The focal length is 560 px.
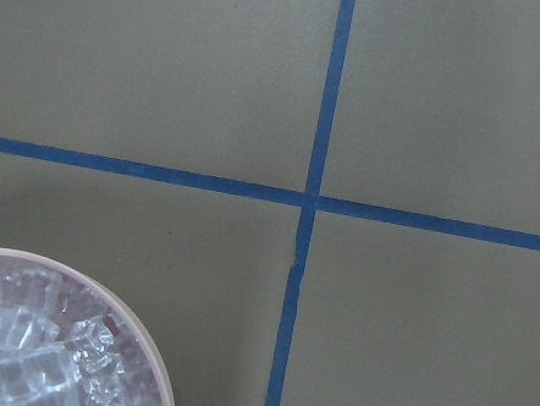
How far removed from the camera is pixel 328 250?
14.99 inches

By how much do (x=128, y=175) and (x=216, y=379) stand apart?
150 millimetres

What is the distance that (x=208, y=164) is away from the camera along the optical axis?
1.279ft

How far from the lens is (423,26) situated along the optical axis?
1.270 ft

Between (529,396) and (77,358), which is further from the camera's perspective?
(529,396)

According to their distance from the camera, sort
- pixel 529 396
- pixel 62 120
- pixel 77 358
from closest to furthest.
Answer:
1. pixel 77 358
2. pixel 529 396
3. pixel 62 120

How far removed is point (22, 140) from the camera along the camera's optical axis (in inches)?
15.71

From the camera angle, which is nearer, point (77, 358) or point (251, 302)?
point (77, 358)

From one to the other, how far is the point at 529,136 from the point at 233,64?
0.209 metres

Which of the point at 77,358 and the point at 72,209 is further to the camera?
the point at 72,209

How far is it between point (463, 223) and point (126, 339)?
22.7cm

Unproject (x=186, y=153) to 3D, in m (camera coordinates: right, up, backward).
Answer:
(-0.058, 0.034, -0.391)

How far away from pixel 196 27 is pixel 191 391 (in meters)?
0.249

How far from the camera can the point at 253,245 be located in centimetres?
38.4

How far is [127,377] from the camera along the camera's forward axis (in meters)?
0.326

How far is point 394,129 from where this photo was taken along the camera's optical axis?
384 millimetres

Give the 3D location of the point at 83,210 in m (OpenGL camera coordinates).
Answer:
(-0.127, -0.005, -0.393)

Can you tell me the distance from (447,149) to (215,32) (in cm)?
18.1

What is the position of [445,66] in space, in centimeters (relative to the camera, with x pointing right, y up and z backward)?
(12.1, 9.4, -38.4)

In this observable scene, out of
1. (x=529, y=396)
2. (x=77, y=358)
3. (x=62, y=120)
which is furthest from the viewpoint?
(x=62, y=120)

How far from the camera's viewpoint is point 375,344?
1.229 feet

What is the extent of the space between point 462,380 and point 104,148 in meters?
0.287

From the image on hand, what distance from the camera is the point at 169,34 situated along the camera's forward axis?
0.398 metres
